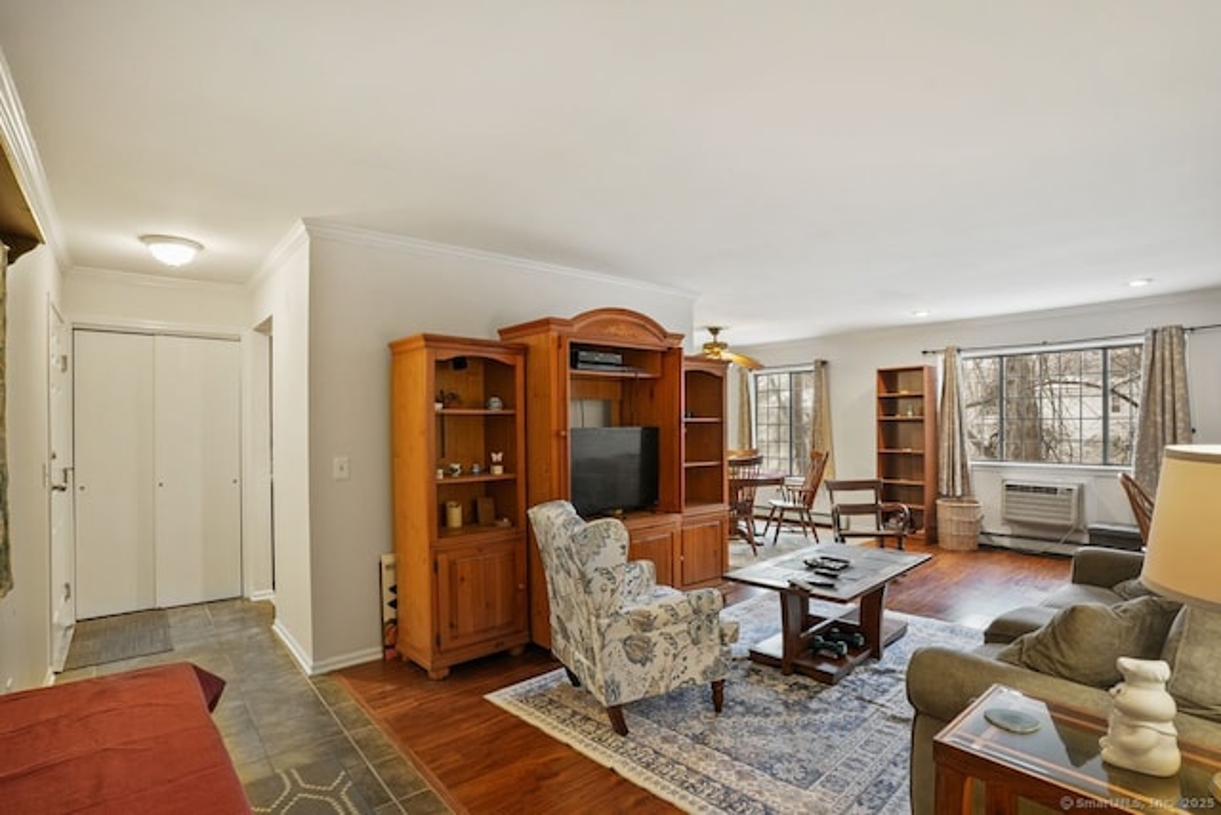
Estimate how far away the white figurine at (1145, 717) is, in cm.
137.2
